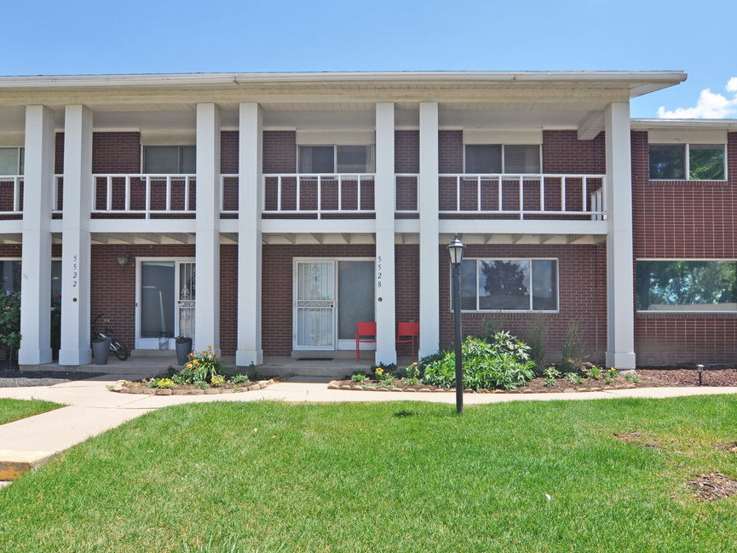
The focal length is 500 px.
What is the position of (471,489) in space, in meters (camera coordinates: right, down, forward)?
(0.81, 1.66, 3.87)

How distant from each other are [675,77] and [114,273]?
12.6m

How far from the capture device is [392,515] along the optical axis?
349cm

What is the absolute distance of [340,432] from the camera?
5447 mm

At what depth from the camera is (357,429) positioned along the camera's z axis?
554 centimetres

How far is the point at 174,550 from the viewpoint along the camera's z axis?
313 cm

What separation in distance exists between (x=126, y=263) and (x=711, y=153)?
1376 cm

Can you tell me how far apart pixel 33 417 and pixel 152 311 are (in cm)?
596

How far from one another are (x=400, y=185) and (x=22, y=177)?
26.5 ft

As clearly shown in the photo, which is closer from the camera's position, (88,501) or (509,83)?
(88,501)

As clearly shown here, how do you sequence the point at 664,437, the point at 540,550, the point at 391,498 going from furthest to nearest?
1. the point at 664,437
2. the point at 391,498
3. the point at 540,550

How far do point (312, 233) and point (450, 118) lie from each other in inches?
160

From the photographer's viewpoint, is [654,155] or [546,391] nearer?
[546,391]

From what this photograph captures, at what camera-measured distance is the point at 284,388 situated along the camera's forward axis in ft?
28.5

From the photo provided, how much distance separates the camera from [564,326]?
37.2ft

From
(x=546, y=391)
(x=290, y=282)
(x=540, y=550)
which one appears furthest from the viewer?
(x=290, y=282)

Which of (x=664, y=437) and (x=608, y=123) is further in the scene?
(x=608, y=123)

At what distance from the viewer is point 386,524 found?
3.36 metres

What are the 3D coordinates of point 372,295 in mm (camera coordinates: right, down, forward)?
(112, 447, 11935)

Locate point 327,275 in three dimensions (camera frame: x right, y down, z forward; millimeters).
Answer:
(-961, -18, 12039)

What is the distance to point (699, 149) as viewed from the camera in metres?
11.1

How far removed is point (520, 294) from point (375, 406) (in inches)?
237

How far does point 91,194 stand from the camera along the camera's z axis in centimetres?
1089
